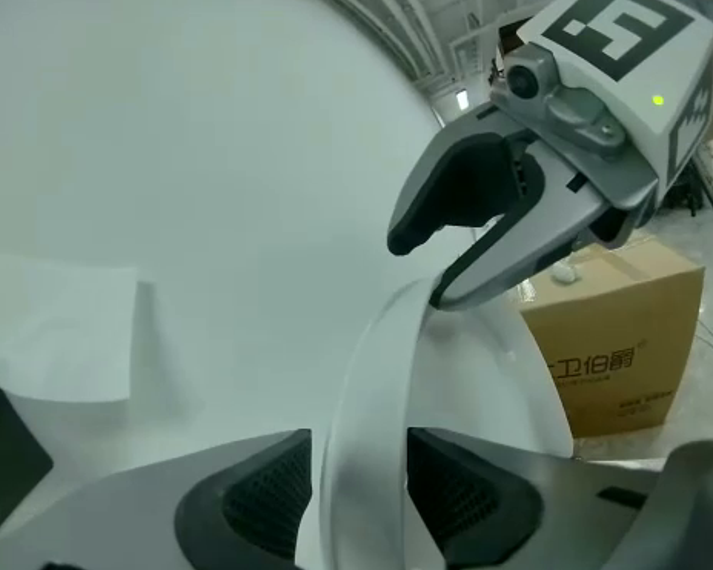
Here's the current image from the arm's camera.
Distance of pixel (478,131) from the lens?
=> 11.8 cm
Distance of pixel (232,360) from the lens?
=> 19.7 cm
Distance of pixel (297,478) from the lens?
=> 6.9 cm
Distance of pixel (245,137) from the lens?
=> 28.5 cm
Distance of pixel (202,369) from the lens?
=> 17.3 cm
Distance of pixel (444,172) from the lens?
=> 13.4 cm
